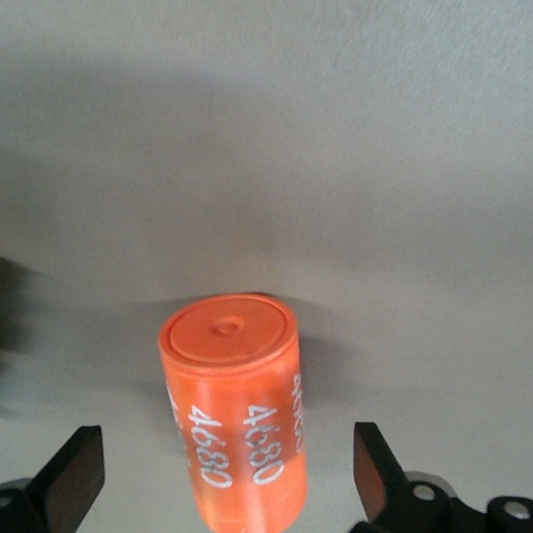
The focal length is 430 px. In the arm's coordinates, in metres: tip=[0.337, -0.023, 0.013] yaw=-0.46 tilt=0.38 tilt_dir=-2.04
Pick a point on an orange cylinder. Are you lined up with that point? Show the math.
Orange cylinder: pixel (232, 428)
Going straight down, the gripper lands at: (230, 434)
Offset right in the picture ≈ 0.002 m
Offset up in the picture ≈ 0.025 m
Picture right, in the arm's axes = (cos(yaw), sin(yaw)) = (cos(-0.46), sin(-0.46)) = (0.896, -0.444)
Picture up, in the arm's axes = (-sin(yaw), cos(yaw)) = (0.444, 0.896)
Move = offset right × picture right + offset up × picture up = 0.002 × (0.896, -0.444) + 0.025 × (0.444, 0.896) = (0.013, 0.022) m
Goal = tip + move = (0.337, -0.023) + (0.013, 0.022) = (0.350, -0.001) m
Distance to move = √(0.013² + 0.022²) = 0.026 m
Lined up (within 0.02 m)? 0.026 ≥ 0.02, so no
